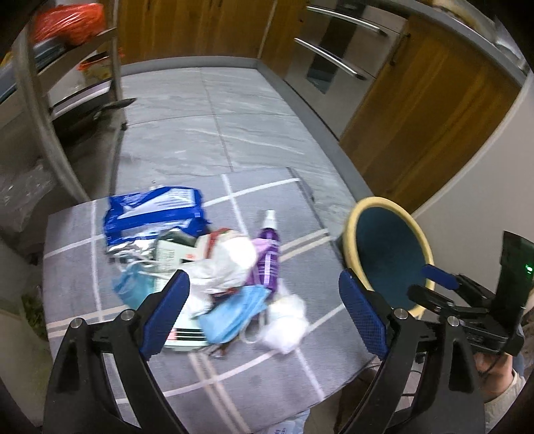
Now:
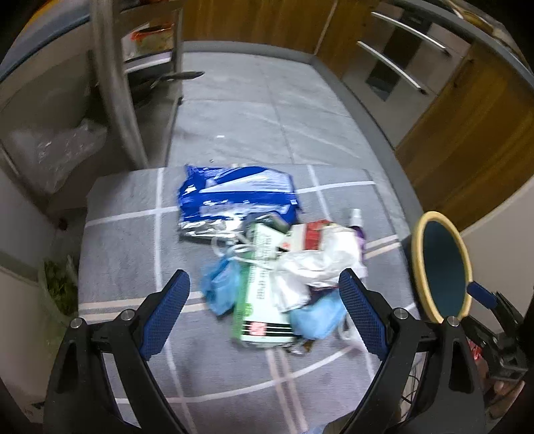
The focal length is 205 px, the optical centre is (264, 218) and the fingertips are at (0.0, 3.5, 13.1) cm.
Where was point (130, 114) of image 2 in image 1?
[62, 158]
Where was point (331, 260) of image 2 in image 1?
[217, 268]
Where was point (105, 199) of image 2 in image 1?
[56, 233]
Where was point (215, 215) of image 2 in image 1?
[133, 237]
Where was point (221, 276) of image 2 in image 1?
[123, 289]
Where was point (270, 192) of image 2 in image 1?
[175, 209]
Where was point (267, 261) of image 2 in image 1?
[170, 273]
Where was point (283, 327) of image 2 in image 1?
[193, 332]
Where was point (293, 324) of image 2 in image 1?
[203, 329]
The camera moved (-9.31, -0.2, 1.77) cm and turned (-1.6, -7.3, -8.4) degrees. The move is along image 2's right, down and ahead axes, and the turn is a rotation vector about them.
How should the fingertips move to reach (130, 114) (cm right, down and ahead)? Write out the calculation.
Match in image 1: (62, 158)
Lens distortion: too large to triangulate
Depth by eye ≈ 20.9 cm
Right of the camera ≈ -18.2 cm
Down from the camera ≈ -14.2 cm
Offset = (right, down, depth) - fingertips = (-18.2, -14.2, 20.9) - (0.0, 3.5, 13.1) = (-18.2, -17.7, 7.8) cm
Between the fingers? no
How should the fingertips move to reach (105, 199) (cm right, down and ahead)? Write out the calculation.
Match in image 1: (56, 233)
Lens distortion: too large to triangulate
Depth by eye ≈ 23.8 cm
Right of the camera ≈ -23.7 cm
Down from the camera ≈ -2.9 cm
Offset = (right, down, depth) - fingertips = (-23.7, -2.9, 23.8) - (0.0, 3.5, 13.1) = (-23.7, -6.4, 10.7) cm
Between the fingers? no
